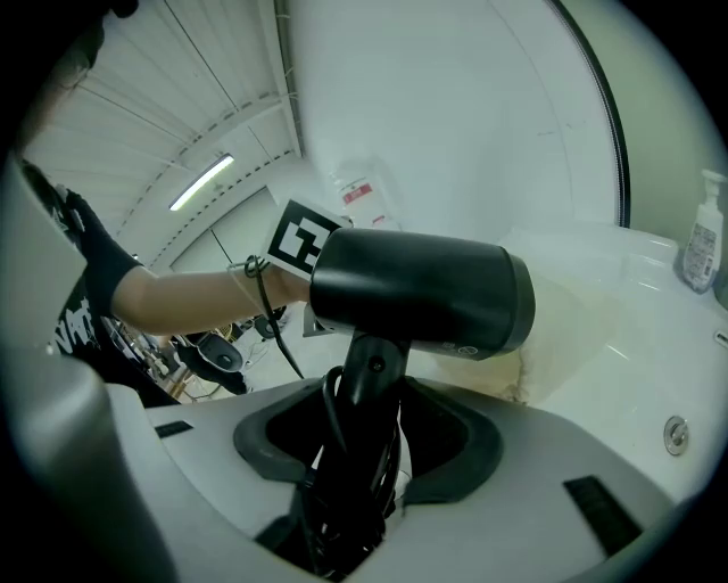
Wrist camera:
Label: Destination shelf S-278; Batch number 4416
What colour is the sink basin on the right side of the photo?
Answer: White.
depth from camera for the surface at (328, 159)
Answer: About 1.80 m.
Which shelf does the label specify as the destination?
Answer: The label specifies shelf S-278 as the destination.
does the camera sit more than 0.04 m from the black hair dryer at (421, 293)
Answer: Yes
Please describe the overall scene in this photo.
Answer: A wide-angle view shows a gripper at the bottom with a black hair dryer in front of it, beside a white basin. A person in a dark shirt reaches in from the left, near a card bearing a black and white square pattern. A pump bottle stands at the right, and a white ceiling with a lit light is visible in the upper left.
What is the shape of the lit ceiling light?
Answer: The ceiling light is long, straight and narrow.
